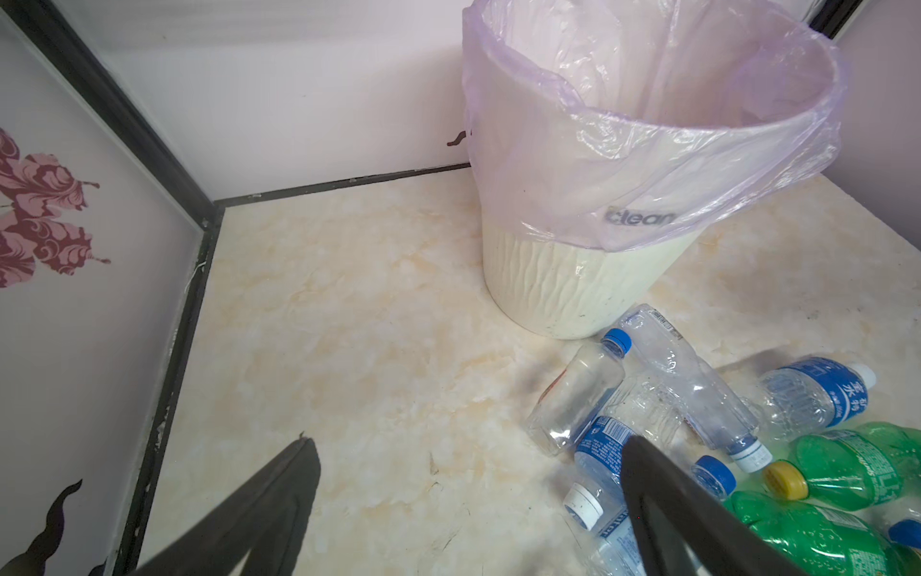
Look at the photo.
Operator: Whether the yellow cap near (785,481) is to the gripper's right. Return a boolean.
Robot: true
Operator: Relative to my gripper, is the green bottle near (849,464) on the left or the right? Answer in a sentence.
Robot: I'd say right.
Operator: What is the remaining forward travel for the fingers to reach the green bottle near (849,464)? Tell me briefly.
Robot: 13.2 cm along the approach axis.
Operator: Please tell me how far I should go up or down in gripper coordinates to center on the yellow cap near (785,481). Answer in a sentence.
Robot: The up/down offset of the yellow cap near (785,481) from the tool axis, in the end effector's frame, is 21.9 cm down.
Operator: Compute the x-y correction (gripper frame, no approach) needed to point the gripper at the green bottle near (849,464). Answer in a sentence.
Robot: It's 36.6 cm right and 20.2 cm down in the gripper's frame.
